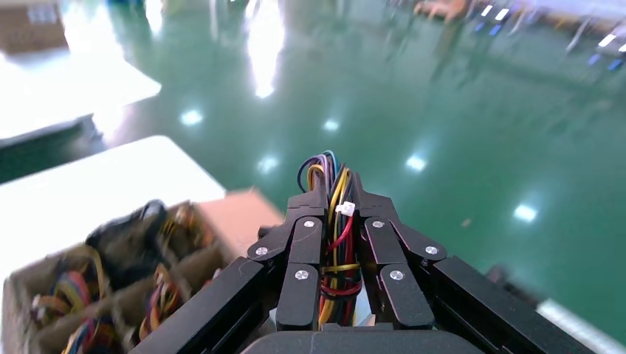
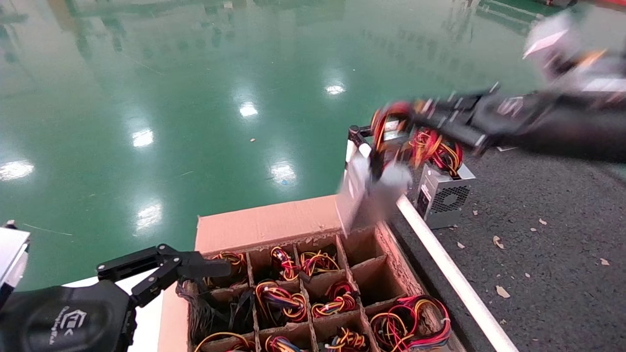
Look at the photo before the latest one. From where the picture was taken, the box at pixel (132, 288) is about 43 cm away.
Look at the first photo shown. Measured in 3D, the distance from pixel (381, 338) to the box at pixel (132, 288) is 47 cm.
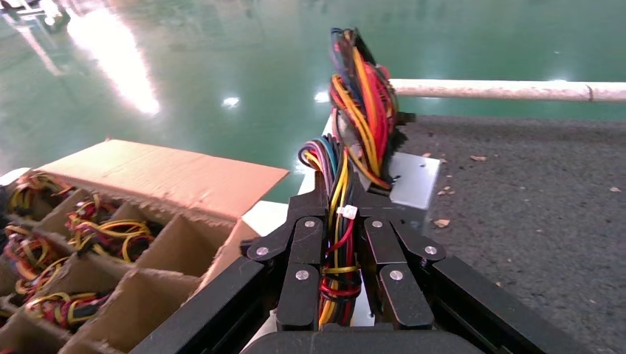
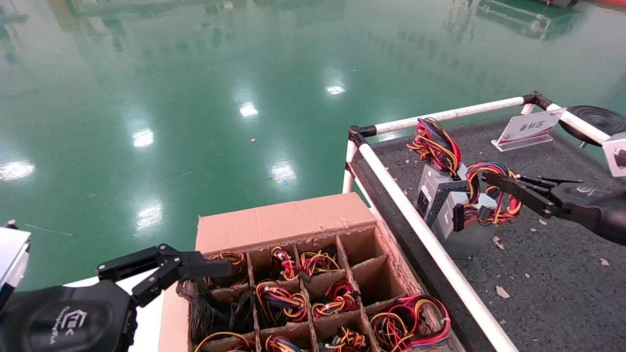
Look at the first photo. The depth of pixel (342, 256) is 13 cm.
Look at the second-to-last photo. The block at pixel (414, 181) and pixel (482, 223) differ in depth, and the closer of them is the block at pixel (414, 181).
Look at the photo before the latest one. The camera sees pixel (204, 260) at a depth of 44 cm.
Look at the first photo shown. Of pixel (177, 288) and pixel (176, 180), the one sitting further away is pixel (176, 180).
